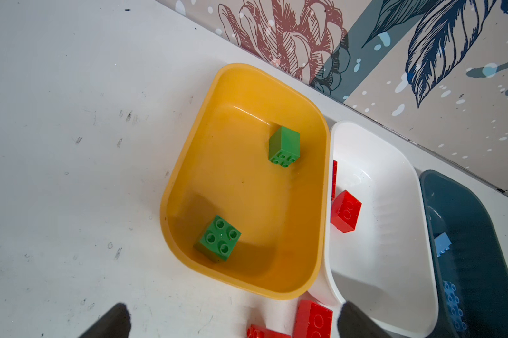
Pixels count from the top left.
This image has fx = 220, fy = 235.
Question: Relative to the gripper, how far over to the left or right is the green brick at column 215, row 244?
Answer: Left: 0.6 in

Question: Check: the white container at column 376, row 272 lies to the left of the end effector?
Answer: No

Question: From the jaws, how far left or right is the yellow container at column 226, row 181?
Answer: Left: 0.2 in

Question: What's the remaining forward stroke to the green brick at column 215, row 244?
Answer: About 4.1 in

